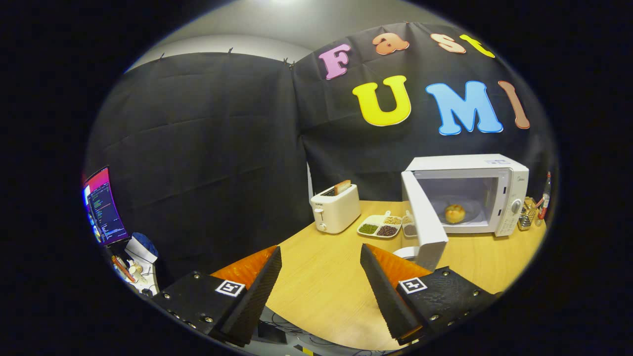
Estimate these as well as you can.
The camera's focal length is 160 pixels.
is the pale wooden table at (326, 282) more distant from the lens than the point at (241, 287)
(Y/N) Y
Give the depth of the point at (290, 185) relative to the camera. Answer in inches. 39 inches
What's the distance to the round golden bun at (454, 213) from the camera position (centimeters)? 36 centimeters
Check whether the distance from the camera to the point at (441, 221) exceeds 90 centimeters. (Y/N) N
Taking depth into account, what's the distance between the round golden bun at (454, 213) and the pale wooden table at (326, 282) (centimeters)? 43 centimeters
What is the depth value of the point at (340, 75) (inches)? 31 inches
